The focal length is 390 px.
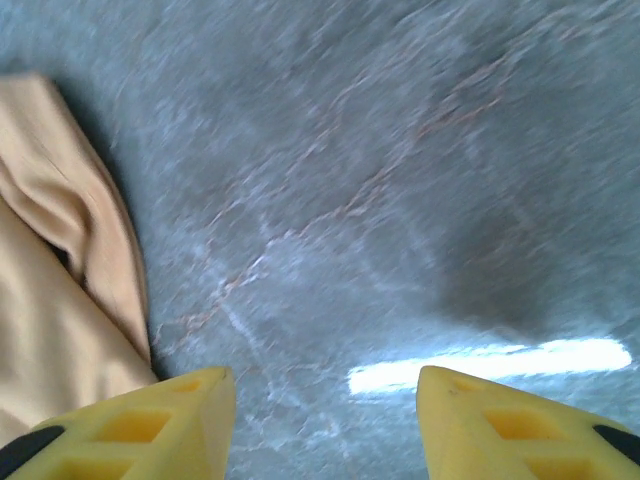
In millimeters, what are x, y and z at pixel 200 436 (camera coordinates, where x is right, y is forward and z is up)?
(-23, 71, -36)

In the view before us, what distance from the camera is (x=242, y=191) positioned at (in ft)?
0.376

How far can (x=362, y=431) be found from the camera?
130 millimetres

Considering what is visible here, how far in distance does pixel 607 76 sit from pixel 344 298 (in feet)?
0.261

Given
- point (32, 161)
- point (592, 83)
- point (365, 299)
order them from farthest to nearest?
point (32, 161) > point (365, 299) > point (592, 83)

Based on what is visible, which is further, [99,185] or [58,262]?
[58,262]

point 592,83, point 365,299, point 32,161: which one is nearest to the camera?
point 592,83

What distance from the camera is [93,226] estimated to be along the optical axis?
140 mm

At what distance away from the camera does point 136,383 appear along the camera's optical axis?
0.512ft

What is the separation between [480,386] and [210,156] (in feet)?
0.301

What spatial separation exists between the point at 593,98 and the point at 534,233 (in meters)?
0.030

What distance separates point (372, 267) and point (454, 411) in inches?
1.79

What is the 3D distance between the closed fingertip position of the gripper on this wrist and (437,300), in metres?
0.036

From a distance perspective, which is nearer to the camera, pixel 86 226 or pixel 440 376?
pixel 440 376

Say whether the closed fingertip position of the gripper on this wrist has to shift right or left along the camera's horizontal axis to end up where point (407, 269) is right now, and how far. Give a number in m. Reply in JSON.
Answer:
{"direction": "right", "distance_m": 0.022}

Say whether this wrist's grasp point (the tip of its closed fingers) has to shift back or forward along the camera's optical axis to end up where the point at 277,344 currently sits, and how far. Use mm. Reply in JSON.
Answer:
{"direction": "forward", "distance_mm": 37}

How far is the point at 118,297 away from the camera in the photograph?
0.490 ft

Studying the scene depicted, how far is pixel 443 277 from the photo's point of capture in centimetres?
10.1

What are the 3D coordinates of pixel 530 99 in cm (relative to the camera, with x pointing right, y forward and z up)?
(4.3, 8.1, 2.9)

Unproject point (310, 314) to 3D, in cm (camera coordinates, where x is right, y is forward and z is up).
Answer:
(-0.4, 12.1, -2.4)

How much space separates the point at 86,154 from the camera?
0.420 ft

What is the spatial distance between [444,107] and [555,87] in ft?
0.071

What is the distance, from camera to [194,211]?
12.4 cm

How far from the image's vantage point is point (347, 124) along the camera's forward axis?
0.316 ft

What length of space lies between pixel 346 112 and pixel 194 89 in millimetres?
45

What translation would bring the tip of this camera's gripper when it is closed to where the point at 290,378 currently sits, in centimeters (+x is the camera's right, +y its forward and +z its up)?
(-1.2, 4.0, -1.3)
